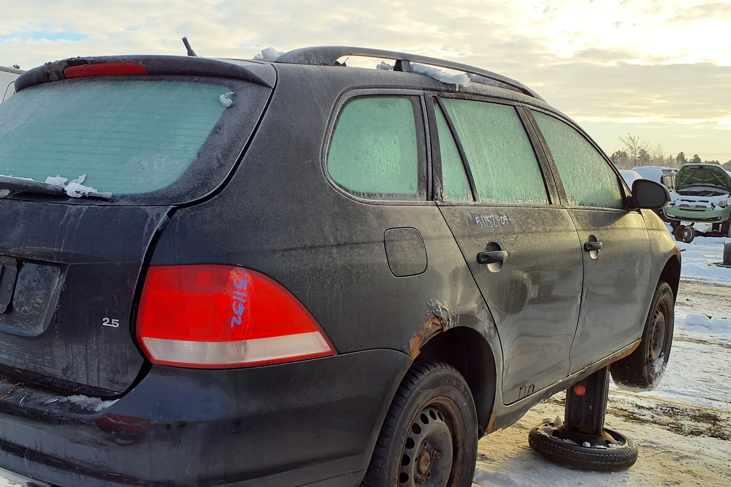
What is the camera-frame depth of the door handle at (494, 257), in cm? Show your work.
Opposite edges: (477, 258), (508, 256)
Actual size across the view ≈ 10.2 cm
Size in pixels = √((508 − 477)² + (258 − 256)²) = 31 px
Focal length ≈ 710 px
Depth = focal length × actual size ÷ size in pixels = 710 × 10.2 ÷ 31 = 233.6 cm
